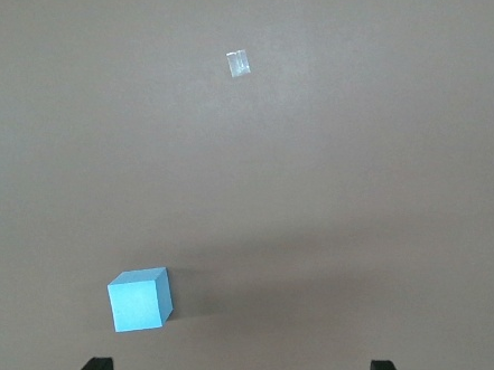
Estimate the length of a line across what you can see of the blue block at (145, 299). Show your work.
Real size ≈ 7.8 cm
Edge pixels: (110, 304), (171, 296)
Size in pixels = √((171 - 110)² + (304 - 296)²) = 62 px
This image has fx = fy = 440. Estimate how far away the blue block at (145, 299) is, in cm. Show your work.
Depth = focal length · real size / size in pixels = 440 · 7.8 / 62 = 55.4 cm
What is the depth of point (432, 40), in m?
0.542
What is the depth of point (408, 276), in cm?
58.7
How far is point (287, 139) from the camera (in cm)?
56.0
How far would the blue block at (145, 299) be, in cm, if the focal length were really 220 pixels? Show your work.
Depth = focal length · real size / size in pixels = 220 · 7.8 / 62 = 27.7 cm
